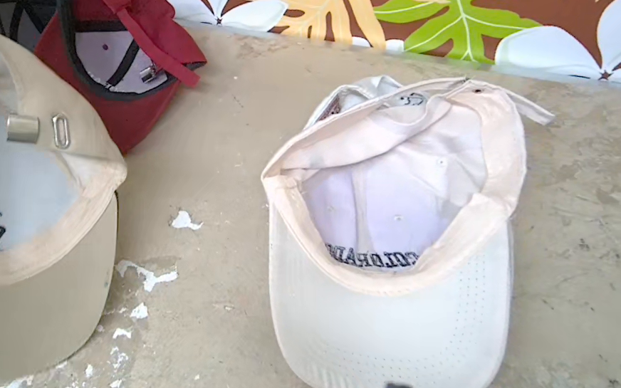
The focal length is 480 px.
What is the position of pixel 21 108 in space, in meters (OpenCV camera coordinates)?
(-0.196, -0.053, 0.287)

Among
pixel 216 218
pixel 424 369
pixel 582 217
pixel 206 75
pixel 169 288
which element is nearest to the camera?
pixel 424 369

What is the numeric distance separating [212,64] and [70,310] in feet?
1.271

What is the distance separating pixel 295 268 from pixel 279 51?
368 millimetres

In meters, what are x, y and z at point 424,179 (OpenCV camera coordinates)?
(0.098, -0.015, 0.487)

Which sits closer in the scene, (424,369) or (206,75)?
(424,369)

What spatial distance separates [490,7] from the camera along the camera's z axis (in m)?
0.639

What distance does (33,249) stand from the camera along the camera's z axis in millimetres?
312

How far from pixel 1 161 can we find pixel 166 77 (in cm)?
33.8

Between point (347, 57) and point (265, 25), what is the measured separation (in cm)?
15.0

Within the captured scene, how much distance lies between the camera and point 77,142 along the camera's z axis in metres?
0.328

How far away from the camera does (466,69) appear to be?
0.650 m

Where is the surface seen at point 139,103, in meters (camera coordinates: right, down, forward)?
(-0.205, -0.101, 0.540)

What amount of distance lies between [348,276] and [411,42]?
1.305 ft

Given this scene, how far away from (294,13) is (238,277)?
414 mm

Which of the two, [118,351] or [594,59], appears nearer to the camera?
[118,351]

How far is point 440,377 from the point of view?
0.380 metres

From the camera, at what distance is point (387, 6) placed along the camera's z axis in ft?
2.180

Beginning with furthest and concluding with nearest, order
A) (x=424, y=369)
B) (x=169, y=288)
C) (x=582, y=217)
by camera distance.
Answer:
(x=582, y=217)
(x=169, y=288)
(x=424, y=369)

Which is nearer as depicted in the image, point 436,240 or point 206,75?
point 436,240

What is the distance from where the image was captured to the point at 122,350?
388 millimetres

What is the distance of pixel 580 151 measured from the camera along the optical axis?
0.565m

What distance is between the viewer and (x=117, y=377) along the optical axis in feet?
1.225
